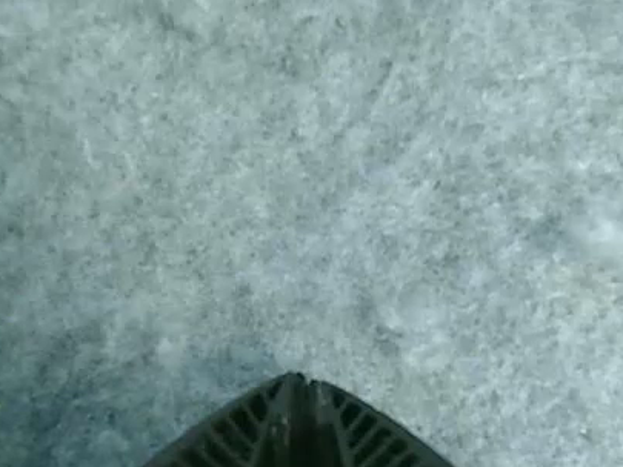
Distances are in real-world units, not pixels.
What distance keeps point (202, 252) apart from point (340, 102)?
43mm

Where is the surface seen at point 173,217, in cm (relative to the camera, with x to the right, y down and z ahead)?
(-2.8, -0.3, 14.5)

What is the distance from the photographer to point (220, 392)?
0.137m

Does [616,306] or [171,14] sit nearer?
[616,306]

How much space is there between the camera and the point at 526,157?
141mm

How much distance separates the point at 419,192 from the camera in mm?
141

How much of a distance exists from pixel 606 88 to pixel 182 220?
0.301ft

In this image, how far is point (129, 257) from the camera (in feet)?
0.473

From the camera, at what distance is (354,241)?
0.141 metres

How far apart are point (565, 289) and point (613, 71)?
0.047 meters

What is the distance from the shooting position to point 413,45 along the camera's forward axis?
0.484 ft

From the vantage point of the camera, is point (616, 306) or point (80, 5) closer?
point (616, 306)

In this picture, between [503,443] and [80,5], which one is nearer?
[503,443]

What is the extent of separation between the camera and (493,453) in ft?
0.426

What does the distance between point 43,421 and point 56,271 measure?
0.030 metres

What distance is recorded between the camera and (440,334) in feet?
0.444

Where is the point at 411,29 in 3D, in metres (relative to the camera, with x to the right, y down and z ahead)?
(0.021, -0.043, 0.148)

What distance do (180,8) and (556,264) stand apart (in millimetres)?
96

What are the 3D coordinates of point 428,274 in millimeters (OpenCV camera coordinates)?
(23, 8, 138)

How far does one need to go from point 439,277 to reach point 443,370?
0.73 inches

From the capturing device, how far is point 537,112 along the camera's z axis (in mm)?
143
